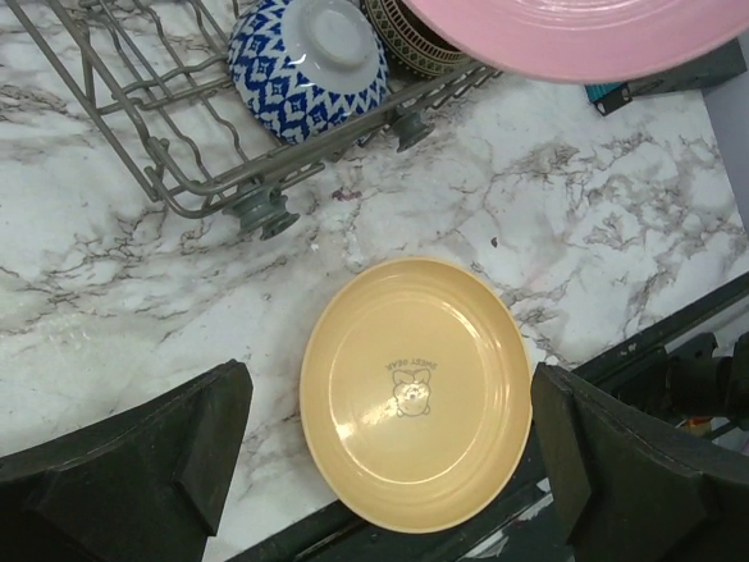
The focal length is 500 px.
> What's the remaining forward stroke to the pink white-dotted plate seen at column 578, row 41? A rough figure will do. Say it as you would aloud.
One hundred twenty-nine millimetres
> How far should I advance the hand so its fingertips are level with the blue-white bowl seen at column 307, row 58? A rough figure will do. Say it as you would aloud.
Two hundred forty-seven millimetres
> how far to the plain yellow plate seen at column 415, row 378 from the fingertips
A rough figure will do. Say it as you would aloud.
Two hundred forty-five millimetres
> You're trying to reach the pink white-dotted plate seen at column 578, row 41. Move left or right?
Right
